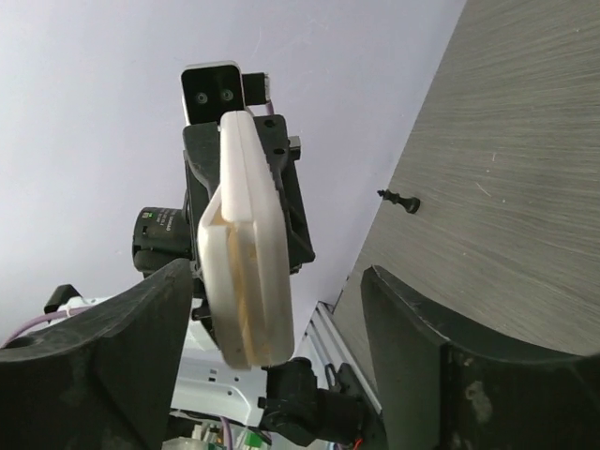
How far must the arm move sideways so the gripper is aligned with the small white labelled cover at (242, 236) in centimeters? Just the number. Positive means right.
-0.8

